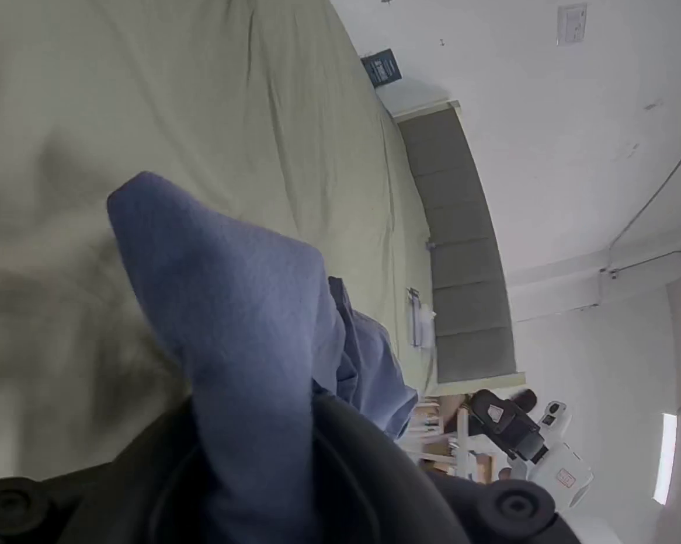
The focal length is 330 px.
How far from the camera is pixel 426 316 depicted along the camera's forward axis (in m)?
1.02

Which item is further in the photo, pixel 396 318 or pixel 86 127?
pixel 396 318

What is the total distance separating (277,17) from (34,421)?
45.9cm

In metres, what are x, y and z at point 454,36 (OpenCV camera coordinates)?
(0.511, -0.901, 1.068)

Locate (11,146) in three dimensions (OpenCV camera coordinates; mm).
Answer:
(-118, -43, 73)

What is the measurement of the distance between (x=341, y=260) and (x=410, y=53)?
117.1 cm

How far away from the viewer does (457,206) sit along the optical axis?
1.23 metres

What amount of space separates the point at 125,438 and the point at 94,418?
1.8 cm

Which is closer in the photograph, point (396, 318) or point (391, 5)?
point (396, 318)

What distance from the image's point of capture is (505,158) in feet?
6.23

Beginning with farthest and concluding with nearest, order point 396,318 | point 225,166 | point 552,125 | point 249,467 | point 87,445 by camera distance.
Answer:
point 552,125
point 396,318
point 225,166
point 87,445
point 249,467

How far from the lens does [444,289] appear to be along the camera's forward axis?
3.860 feet

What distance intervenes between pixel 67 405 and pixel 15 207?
0.08 meters

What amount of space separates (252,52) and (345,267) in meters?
0.27

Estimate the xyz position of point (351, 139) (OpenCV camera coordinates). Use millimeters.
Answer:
(25, -231, 554)

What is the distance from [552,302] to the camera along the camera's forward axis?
10.207 ft

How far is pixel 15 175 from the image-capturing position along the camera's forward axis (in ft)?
0.25

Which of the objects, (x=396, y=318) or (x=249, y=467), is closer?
(x=249, y=467)

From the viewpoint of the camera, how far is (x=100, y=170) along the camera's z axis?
114 mm

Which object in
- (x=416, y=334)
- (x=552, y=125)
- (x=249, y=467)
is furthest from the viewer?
(x=552, y=125)

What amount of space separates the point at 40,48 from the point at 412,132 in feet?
4.85

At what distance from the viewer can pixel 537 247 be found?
267.7 centimetres

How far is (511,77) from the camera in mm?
1277
